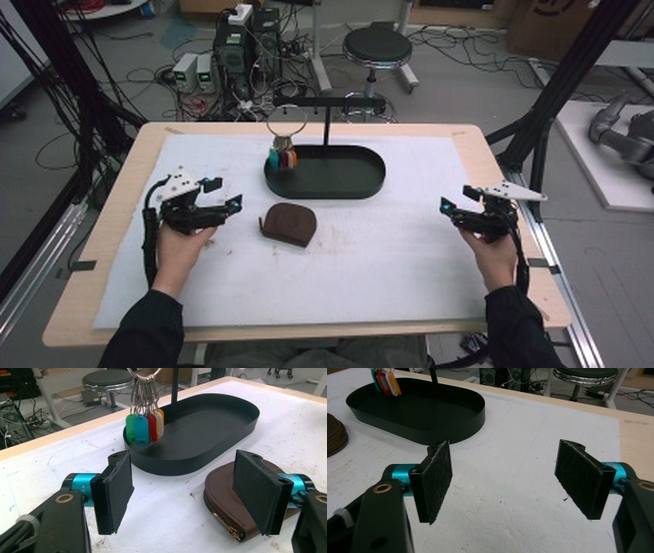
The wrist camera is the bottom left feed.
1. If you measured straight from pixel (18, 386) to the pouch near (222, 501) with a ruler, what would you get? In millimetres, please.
Roughly 2730 millimetres.
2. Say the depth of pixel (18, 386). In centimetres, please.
That's 208.0 centimetres.
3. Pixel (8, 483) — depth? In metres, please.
0.248 metres, roughly.
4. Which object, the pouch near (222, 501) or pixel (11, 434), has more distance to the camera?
Probably pixel (11, 434).
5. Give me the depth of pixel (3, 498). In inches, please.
About 9.0 inches from the camera.
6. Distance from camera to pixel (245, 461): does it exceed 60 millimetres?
Yep.
